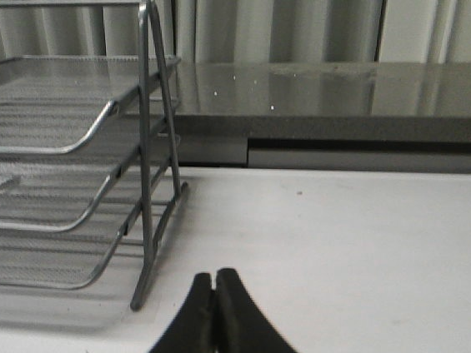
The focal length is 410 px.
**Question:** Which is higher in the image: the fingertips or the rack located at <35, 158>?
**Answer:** The rack located at <35, 158>.

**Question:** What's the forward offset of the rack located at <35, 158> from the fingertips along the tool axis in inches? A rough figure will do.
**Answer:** 8 inches.

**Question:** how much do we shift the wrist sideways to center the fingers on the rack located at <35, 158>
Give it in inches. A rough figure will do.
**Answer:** Left: 6 inches.

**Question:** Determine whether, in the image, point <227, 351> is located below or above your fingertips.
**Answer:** Below.

